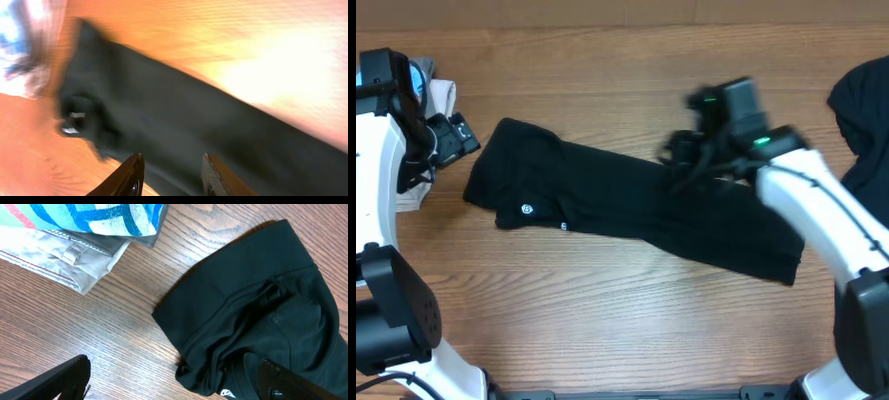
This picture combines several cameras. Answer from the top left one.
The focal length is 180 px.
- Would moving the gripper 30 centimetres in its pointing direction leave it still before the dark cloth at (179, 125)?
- no
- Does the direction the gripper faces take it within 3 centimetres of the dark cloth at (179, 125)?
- no
